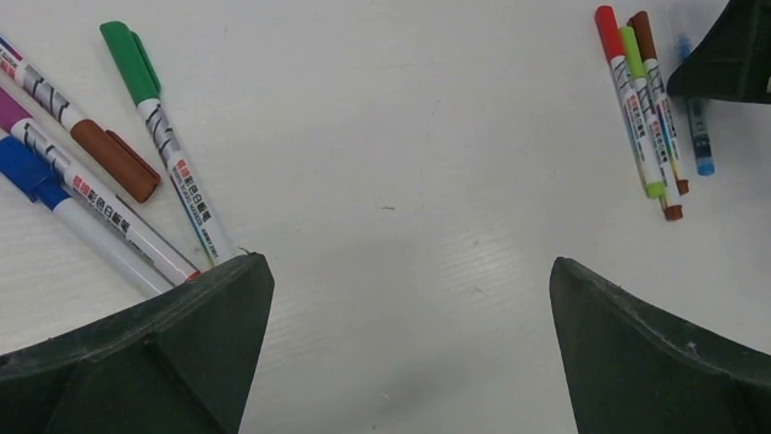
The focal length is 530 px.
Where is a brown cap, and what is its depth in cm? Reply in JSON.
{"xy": [103, 144], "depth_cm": 21.9}
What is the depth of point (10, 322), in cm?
19.5
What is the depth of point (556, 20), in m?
0.359
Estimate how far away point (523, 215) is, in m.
0.295
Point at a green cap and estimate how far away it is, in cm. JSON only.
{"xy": [127, 53], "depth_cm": 23.5}
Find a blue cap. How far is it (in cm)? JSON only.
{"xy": [12, 159], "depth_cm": 20.5}
